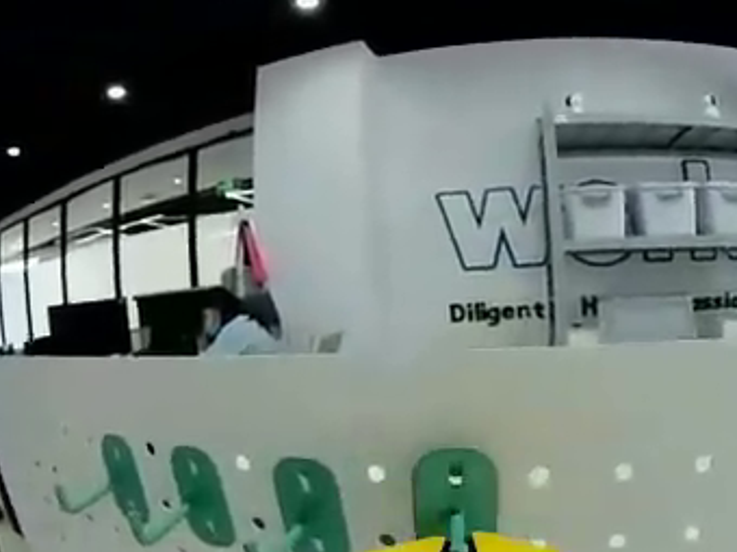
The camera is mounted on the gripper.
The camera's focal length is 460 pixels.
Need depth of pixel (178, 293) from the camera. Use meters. 3.54 m
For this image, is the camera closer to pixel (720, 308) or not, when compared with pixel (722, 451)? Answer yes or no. no
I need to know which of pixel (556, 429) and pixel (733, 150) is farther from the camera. pixel (733, 150)
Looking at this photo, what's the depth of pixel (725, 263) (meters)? 1.99 m
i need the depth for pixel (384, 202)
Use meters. 2.68 m
